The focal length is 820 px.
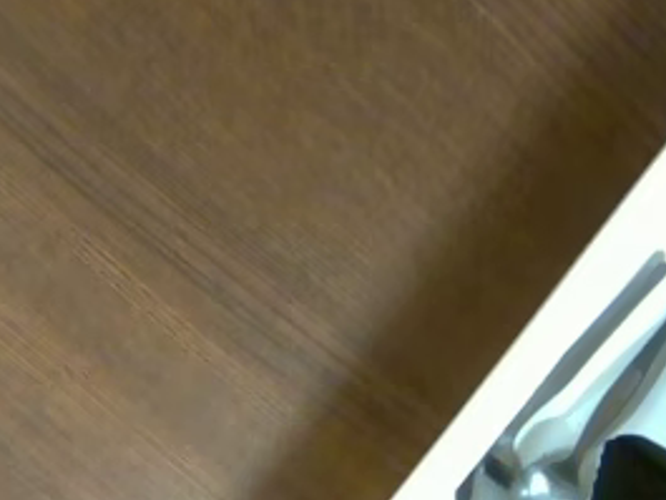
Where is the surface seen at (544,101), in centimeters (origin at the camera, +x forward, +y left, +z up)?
(35.6, -8.7, 6.3)

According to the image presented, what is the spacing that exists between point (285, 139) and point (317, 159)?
0.054 ft

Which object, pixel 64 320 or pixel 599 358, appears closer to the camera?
pixel 64 320

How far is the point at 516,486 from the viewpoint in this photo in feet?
1.243

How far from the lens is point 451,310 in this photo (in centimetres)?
36.9

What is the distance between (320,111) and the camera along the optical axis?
1.132 feet

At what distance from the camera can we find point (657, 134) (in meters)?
0.365

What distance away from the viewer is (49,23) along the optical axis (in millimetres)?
324

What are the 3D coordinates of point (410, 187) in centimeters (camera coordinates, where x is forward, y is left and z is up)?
(35.6, -3.2, 2.7)

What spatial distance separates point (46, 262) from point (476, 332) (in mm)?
190

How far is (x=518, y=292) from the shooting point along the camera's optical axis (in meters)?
0.371

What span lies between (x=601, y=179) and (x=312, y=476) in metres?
0.181

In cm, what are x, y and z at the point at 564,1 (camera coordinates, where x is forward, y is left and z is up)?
(34.8, -9.5, 10.4)

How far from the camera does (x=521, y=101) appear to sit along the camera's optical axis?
35.5 cm

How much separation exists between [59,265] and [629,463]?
0.291 meters

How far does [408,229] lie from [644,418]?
13.1cm

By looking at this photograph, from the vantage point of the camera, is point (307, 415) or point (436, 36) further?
point (307, 415)

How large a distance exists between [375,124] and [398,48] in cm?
3.3

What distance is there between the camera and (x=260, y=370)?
36.4 cm

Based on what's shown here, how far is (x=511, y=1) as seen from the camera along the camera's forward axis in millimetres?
346
